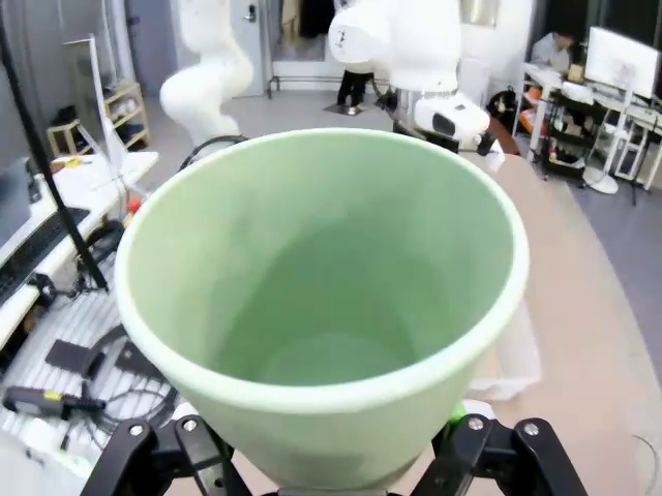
Give me the range from the camera to the point at 499,72. Measure in m. Use a full sentence. The range from the camera to the point at 499,72 is 3.34 m.
Of the point at 599,188 and the point at 652,314, which has the smaller depth? Use a full sentence. From the camera's viewpoint, the closer of the point at 599,188 and the point at 652,314 is the point at 652,314.
Is the point at 560,407 farther from the camera than the point at 146,17, or is it the other way around? Use a full sentence. Between the point at 560,407 and the point at 146,17, the greater distance from the camera belongs to the point at 146,17.
depth of the point at 206,84
Measure in m. Use a full sentence. Measured from the camera, the point at 206,84 is 0.69 m away.
